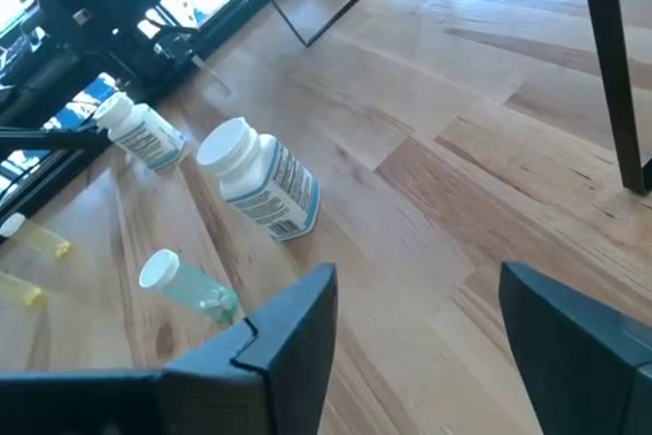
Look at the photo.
Would you say the ribbed white cap located at <114, 109> or the big white bottle located at <270, 188> is farther from the camera?
A: the big white bottle
B: the ribbed white cap
-> B
Let's figure out how wide the small pale bottle located at <171, 277> is. Answer in meters.
-> 0.024 m
Quick question, how long is the small pale bottle located at <171, 277>?
A: 0.332 m
B: 0.114 m
C: 0.195 m
D: 0.067 m
-> D
